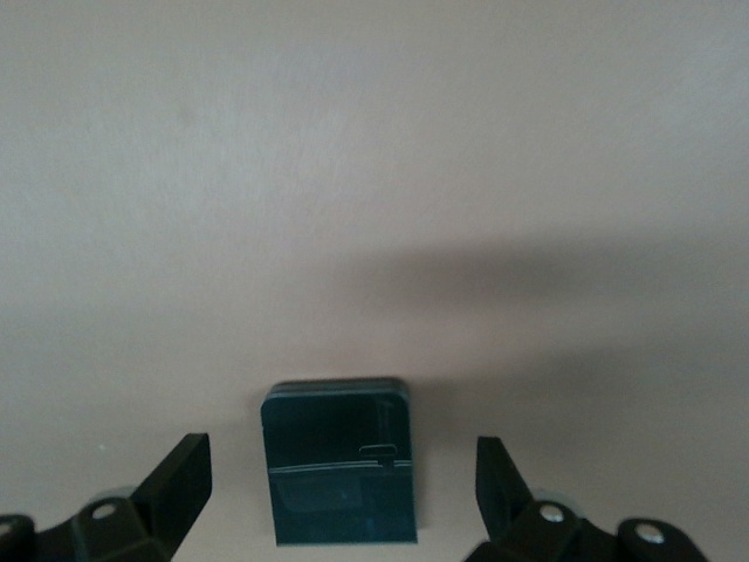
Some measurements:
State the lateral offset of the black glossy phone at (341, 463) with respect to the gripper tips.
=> 0.006 m left
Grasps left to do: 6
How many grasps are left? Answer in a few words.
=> 6 grasps
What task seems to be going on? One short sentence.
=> The gripper seems to be lining up to grasp a dark, glossy rectangular object.
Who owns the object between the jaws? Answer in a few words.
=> Can't tell from the photo.
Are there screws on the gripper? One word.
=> Yes
